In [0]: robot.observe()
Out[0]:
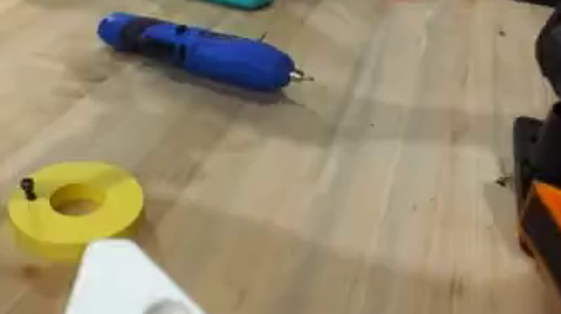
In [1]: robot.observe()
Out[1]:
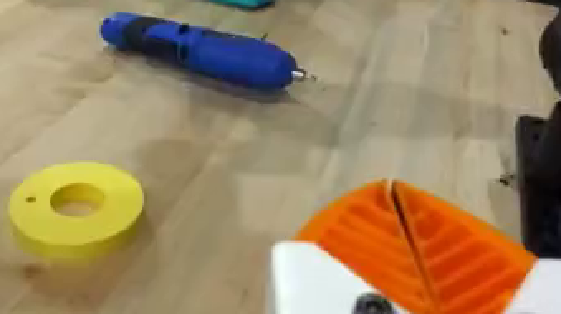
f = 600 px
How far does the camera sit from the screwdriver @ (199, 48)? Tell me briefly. About 58.1 centimetres.
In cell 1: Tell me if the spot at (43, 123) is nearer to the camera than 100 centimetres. Yep
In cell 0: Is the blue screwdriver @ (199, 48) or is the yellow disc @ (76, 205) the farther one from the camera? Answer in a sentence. The blue screwdriver sits farther back.
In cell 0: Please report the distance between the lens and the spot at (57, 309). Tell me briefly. Somewhere near 34.2 centimetres.
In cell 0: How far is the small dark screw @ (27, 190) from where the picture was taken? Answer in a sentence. That's 39.1 centimetres.
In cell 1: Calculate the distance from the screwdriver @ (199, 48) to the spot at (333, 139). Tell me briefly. Just about 16.0 centimetres.
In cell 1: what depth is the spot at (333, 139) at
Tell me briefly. Close to 53.6 centimetres.
